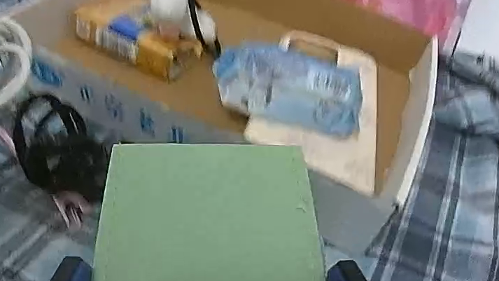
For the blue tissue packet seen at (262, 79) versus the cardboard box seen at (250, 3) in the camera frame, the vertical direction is down.
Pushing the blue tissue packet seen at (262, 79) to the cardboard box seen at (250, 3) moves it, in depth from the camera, farther
